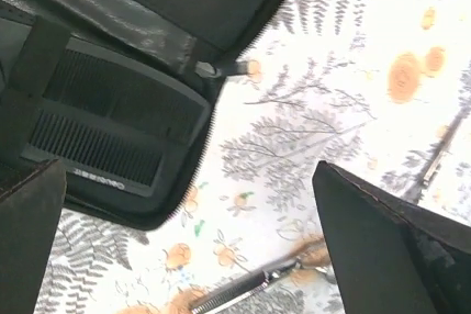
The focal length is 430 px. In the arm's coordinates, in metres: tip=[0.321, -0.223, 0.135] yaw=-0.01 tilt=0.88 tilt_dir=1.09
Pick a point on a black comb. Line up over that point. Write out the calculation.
Black comb: pixel (92, 132)
Spot straight below the gripper: (100, 130)
Gap right in the image ~ -0.004 m
Gap up in the image ~ -0.001 m
Image right, in the arm's axes = (cos(yaw), sin(yaw)) = (cos(-0.01), sin(-0.01)) = (1.000, -0.010)
Image up, in the arm's axes = (-sin(yaw), cos(yaw)) = (0.010, 1.000)
Move = gap right * image right + gap up * image up = -0.004 * (1.000, -0.010) + (-0.001) * (0.010, 1.000) = (-0.004, -0.001) m
New position = tip + move = (0.321, -0.223) + (-0.004, -0.001) = (0.317, -0.224) m
Length of the move = sqrt((-0.004)**2 + (-0.001)**2) = 0.004 m
Lined up already (within 0.02 m)? 0.004 < 0.02, so yes
